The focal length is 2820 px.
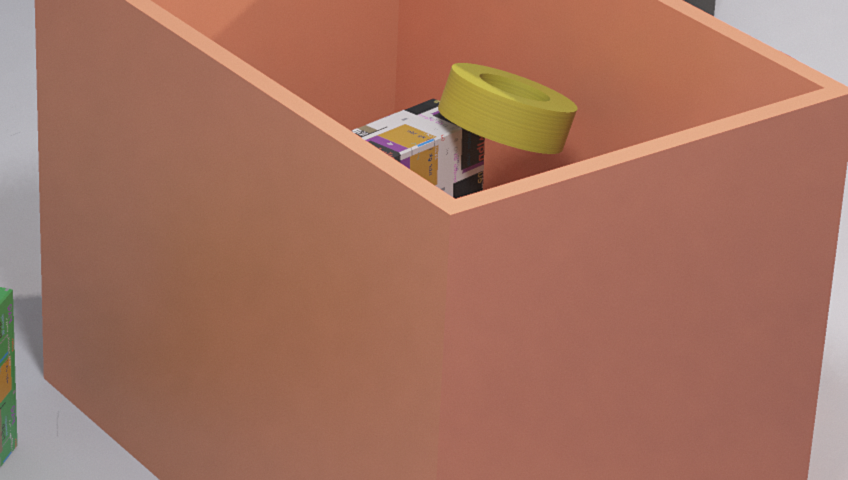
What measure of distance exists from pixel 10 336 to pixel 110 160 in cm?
9.3

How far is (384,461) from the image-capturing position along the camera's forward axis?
3.550 feet

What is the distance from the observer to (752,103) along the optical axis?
1149mm

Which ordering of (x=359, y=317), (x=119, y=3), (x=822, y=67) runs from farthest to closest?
(x=822, y=67) → (x=119, y=3) → (x=359, y=317)

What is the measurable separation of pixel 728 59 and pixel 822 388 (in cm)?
24.2

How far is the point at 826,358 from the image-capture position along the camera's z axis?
4.470ft

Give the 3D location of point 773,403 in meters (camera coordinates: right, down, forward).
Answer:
(0.144, 0.067, 1.159)

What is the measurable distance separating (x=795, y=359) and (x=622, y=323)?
4.24 inches

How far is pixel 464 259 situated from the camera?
3.332 feet

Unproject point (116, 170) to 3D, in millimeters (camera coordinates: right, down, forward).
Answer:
(-131, -30, 1202)

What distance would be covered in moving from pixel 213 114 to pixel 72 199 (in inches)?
5.68

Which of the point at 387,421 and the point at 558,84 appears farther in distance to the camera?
the point at 558,84

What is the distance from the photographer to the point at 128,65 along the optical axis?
1.17m

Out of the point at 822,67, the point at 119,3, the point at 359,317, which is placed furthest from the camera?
the point at 822,67

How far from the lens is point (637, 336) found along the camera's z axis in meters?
1.09

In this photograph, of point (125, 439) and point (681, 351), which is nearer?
point (681, 351)

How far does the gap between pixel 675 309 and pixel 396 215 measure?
13.2 cm

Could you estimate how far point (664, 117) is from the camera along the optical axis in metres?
1.20

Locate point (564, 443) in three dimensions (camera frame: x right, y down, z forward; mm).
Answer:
(54, 79, 1090)

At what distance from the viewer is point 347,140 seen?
1.05 m

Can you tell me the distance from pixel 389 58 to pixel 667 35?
206 millimetres

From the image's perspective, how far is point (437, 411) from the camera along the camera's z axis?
41.02 inches

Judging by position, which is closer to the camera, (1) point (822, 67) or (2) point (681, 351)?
(2) point (681, 351)
